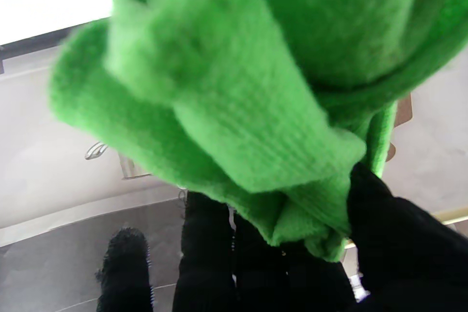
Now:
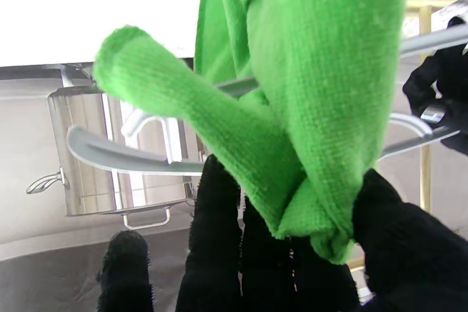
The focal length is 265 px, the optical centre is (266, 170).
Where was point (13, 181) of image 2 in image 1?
[73, 148]
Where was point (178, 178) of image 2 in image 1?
hidden
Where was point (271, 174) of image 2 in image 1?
moved
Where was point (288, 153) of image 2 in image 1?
moved
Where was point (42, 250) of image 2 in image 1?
[108, 211]
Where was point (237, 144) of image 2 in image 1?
moved
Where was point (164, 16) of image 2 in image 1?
out of view
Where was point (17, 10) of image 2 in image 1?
out of view
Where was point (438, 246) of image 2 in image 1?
on the gripper
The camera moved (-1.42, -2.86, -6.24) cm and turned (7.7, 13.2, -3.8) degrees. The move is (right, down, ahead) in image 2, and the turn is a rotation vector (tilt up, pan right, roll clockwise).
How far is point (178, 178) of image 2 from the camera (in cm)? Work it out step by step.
Match in image 1: hidden, so can't triangulate
Estimated depth ≈ 54.1 cm
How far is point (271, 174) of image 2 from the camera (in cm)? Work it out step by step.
Match in image 1: it moved, so can't triangulate
Estimated depth ≈ 8.4 cm
